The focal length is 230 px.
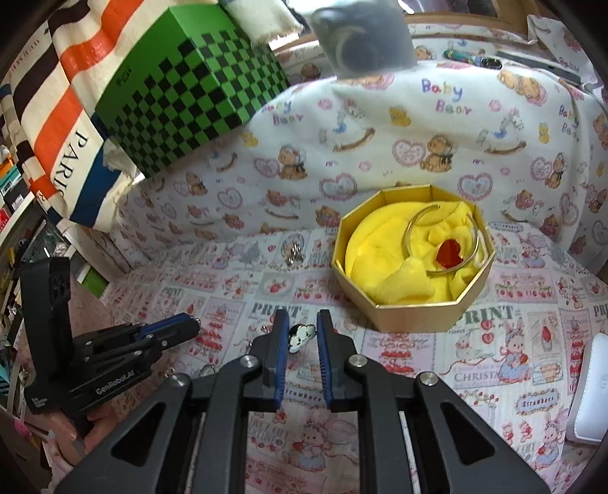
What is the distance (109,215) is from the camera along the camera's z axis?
0.336 m

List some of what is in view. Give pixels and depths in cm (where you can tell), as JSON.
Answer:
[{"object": "bangle", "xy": [442, 243]}, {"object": "gold box", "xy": [414, 313], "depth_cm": 12.3}]

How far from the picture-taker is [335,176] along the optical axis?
0.654 feet

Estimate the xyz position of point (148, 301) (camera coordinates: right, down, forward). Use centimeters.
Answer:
(-23.9, 7.0, 30.0)

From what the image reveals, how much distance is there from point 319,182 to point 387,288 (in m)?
0.126

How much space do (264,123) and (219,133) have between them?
1.56 inches

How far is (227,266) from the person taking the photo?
278 millimetres

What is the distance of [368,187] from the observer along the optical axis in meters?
0.198

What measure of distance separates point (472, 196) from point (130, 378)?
302mm

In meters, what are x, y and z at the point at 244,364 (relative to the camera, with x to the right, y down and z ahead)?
(-0.021, 0.039, 0.075)

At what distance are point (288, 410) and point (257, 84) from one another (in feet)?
0.895

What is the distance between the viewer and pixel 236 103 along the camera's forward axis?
149 millimetres

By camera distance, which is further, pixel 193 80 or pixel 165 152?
pixel 165 152

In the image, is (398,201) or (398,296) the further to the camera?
(398,201)

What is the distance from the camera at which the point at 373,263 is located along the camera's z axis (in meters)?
0.169

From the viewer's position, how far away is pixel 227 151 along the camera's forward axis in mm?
207

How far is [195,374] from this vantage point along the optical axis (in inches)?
7.34
